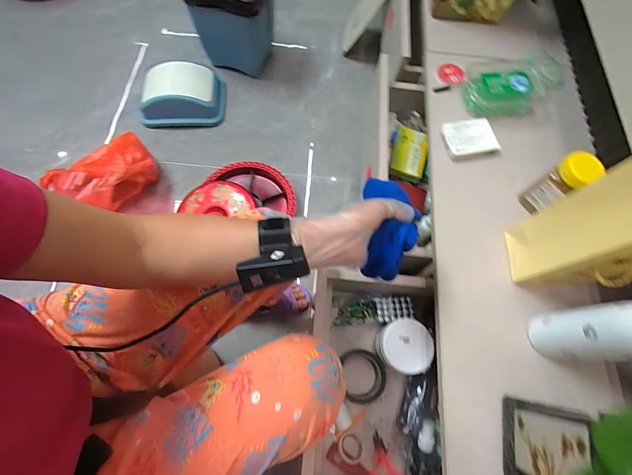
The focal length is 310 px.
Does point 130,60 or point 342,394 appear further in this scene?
point 130,60

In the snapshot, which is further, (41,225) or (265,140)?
(265,140)

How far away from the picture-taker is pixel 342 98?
3.732 ft

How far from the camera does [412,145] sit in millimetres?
766

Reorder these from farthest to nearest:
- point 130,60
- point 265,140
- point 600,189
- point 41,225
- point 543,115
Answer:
1. point 130,60
2. point 265,140
3. point 543,115
4. point 600,189
5. point 41,225

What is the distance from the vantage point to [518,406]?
17.43 inches

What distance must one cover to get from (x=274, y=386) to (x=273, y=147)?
862mm

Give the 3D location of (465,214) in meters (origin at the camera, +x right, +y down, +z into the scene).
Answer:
(0.316, -0.049, 0.655)

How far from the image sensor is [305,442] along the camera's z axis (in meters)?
0.338

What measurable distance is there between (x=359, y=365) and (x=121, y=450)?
0.452 m

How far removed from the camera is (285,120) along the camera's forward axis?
42.98 inches

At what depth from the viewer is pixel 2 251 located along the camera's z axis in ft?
0.779

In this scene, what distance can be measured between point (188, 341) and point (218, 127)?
2.812ft

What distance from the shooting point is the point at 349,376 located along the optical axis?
669 mm

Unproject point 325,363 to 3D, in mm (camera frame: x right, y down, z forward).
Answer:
(11, 143, 352)

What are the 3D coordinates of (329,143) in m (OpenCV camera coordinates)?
(0.047, -0.325, 1.066)

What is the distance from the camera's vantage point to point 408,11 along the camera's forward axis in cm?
101.3

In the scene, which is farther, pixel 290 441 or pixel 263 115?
pixel 263 115

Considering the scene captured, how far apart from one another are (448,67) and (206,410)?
818mm

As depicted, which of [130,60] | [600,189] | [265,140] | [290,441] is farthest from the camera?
[130,60]

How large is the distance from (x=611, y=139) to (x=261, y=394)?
32.72 inches

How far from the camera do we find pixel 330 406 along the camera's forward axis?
343mm

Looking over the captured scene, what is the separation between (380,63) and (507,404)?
2.595 feet
